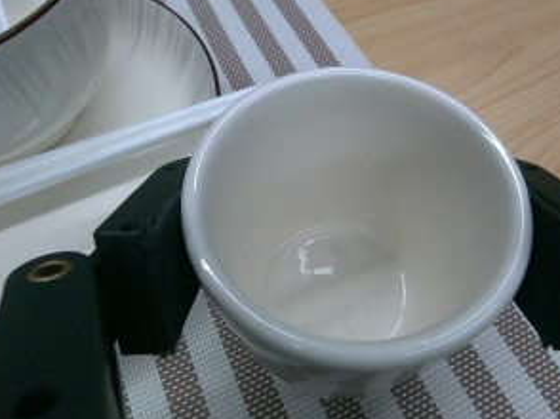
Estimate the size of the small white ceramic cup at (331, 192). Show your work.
Real size: about 6.8 cm
Edges: (252, 92), (458, 350)
Size in the image = sqrt((458 - 252)^2 + (350 - 92)^2) = 330 px
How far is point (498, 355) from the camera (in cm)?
14.5
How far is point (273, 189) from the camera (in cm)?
11.4
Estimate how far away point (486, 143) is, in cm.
9.1
